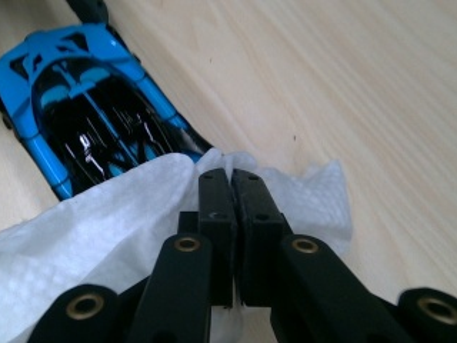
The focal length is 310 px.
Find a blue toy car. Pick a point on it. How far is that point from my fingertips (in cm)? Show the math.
Where the fingertips would meet: pixel (221, 189), depth ≈ 11.2 cm
Blue toy car: pixel (93, 117), depth ≈ 13.8 cm
Forward = object depth - fingertip depth = 13.8 - 11.2 = 2.6 cm
Right of the fingertips ≈ -5.5 cm
Down from the fingertips ≈ -3.0 cm
Total distance = sqrt(forward^2 + right^2 + down^2) = sqrt(2.6^2 + (-5.5)^2 + (-3.0)^2) = 6.8 cm
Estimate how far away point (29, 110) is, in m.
0.137
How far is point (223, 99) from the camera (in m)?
0.170
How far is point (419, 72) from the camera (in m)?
0.185
